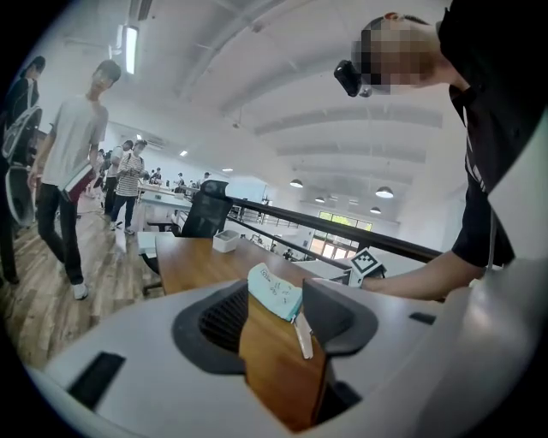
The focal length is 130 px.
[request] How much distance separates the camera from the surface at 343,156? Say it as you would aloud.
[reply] three hundred eighty centimetres
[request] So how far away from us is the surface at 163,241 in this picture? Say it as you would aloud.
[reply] forty-eight centimetres
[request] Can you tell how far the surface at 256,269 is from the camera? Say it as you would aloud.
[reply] thirty-nine centimetres
